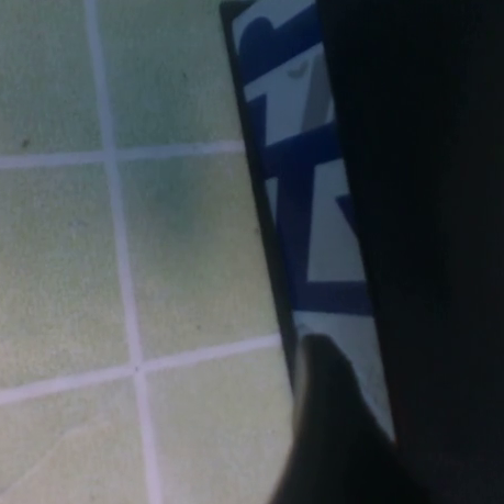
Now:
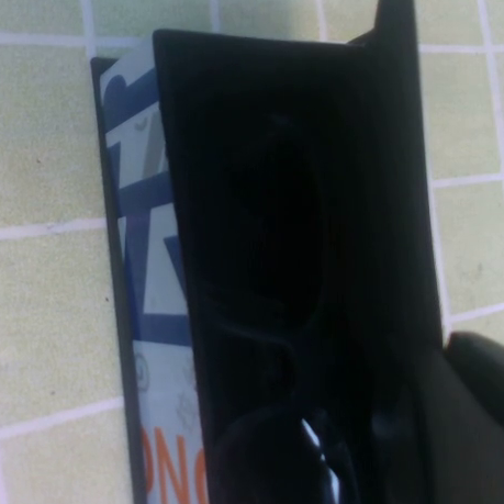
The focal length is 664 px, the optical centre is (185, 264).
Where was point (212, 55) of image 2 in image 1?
out of view
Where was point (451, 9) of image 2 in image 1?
out of view
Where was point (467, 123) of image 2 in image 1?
out of view
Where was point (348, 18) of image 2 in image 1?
out of view
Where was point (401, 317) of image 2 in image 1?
moved
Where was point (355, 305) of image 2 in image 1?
out of view
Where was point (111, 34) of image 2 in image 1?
out of view
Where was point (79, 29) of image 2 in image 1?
out of view
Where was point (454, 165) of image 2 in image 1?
out of view
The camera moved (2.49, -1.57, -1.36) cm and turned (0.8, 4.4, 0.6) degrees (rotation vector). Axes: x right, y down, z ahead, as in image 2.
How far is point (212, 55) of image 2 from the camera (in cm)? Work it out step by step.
Match in image 1: out of view, so can't triangulate
Depth by eye: about 14.6 cm
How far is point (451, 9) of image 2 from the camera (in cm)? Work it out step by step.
Match in image 1: out of view, so can't triangulate
Depth by eye: about 23.9 cm
